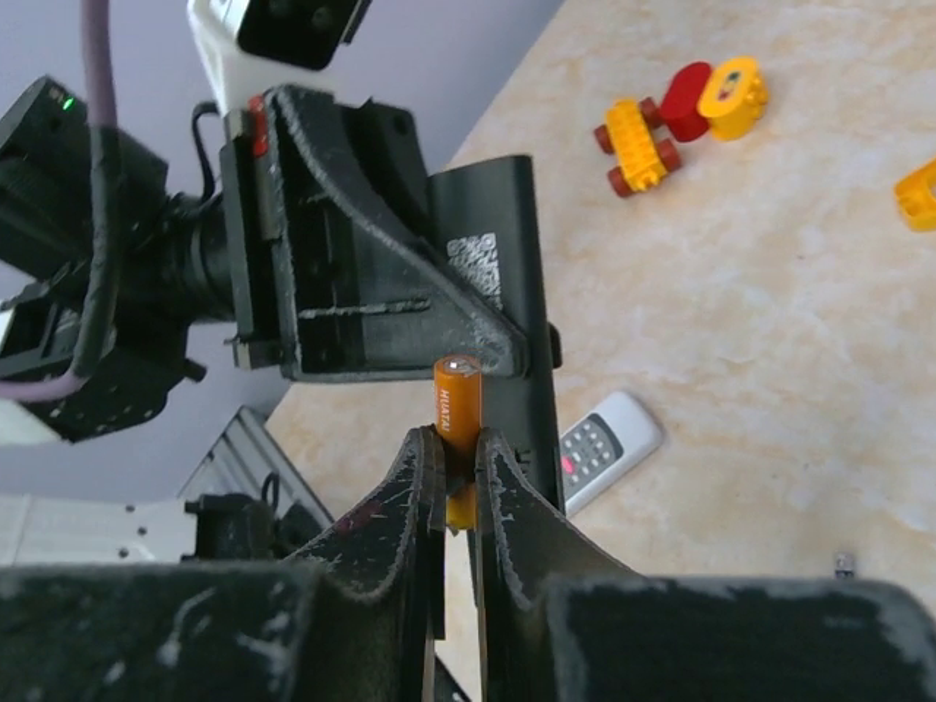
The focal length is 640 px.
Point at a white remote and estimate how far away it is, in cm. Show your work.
Location: (613, 438)
Edges: (576, 423), (619, 477)
Apparent size = √((619 - 576)² + (477 - 423)²) = 69 px
Real size ≈ 5.2 cm
Depth = focal length × real size / apparent size = 640 × 5.2 / 69 = 48.2 cm
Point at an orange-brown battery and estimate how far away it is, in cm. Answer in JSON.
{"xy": [458, 379], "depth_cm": 13.1}
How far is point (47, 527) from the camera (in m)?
0.42
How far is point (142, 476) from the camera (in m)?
0.77
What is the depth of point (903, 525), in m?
0.35
